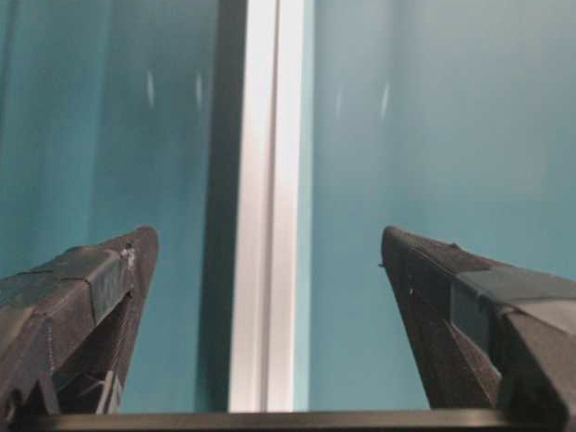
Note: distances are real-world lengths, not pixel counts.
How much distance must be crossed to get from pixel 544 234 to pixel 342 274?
0.133 m

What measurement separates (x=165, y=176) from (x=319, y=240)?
106 mm

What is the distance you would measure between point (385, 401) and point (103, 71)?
0.920 feet

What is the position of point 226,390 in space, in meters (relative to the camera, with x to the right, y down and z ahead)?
(-0.036, 0.102, 0.343)

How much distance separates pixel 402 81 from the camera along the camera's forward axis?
0.404 meters

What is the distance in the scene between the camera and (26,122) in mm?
384

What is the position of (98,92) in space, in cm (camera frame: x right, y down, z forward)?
(-12.7, -8.3, 39.2)

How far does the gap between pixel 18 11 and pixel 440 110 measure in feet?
0.989

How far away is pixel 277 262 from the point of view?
1.172 ft

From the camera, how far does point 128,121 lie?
387 millimetres

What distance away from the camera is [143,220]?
36.8 cm

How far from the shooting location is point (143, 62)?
40.0 centimetres

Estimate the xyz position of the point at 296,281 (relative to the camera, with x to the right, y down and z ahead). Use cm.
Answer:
(0.5, 3.9, 35.3)

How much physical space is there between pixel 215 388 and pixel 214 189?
0.122 m

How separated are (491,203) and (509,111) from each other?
69 millimetres

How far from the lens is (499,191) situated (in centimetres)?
38.3

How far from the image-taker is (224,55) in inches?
15.90

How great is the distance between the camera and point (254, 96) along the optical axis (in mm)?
383
